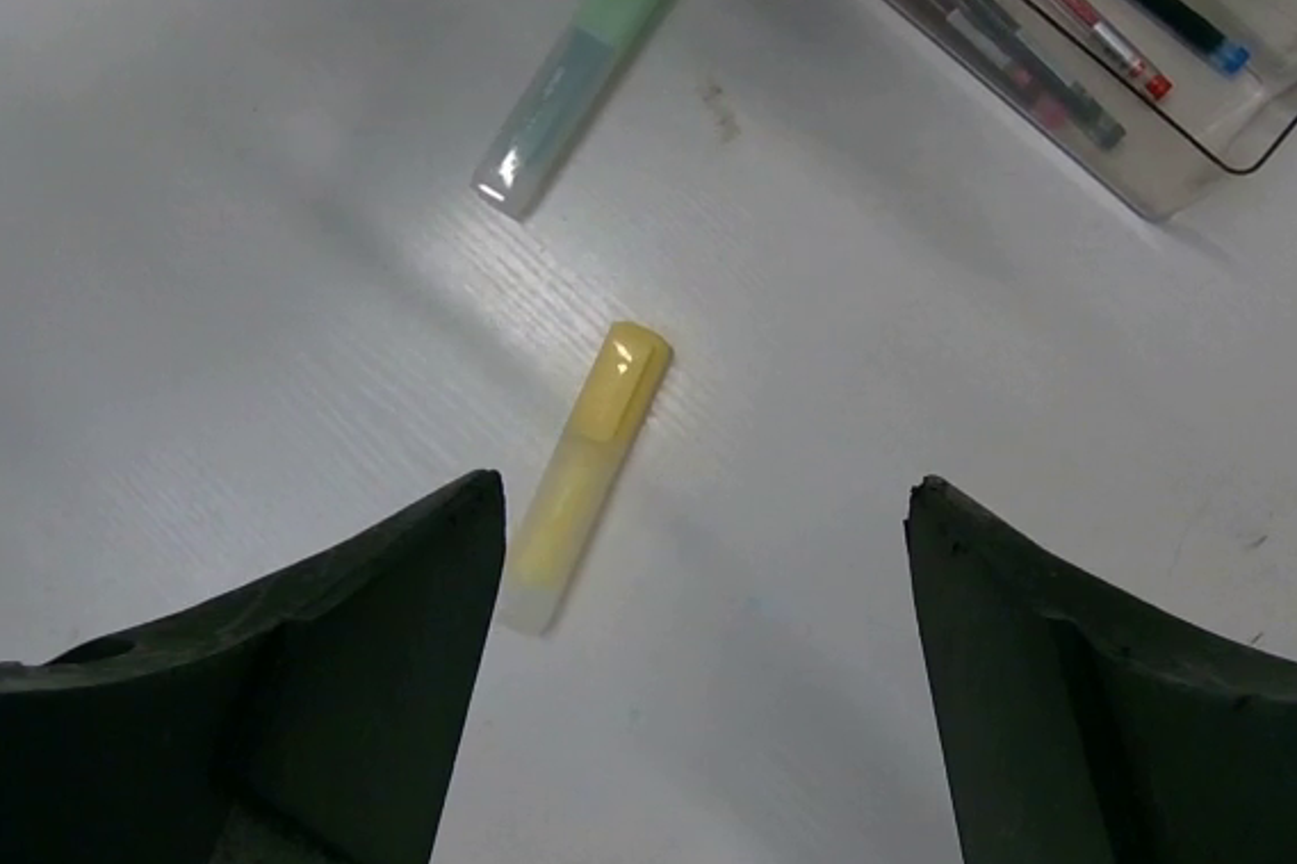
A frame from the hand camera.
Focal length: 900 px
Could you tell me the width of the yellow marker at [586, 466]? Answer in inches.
1.0 in
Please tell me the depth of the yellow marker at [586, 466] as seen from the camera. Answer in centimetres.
32.1 cm
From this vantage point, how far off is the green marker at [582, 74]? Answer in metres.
0.335 m
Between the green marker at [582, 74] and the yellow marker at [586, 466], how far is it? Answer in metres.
0.146 m
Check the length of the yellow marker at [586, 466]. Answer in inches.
4.7 in
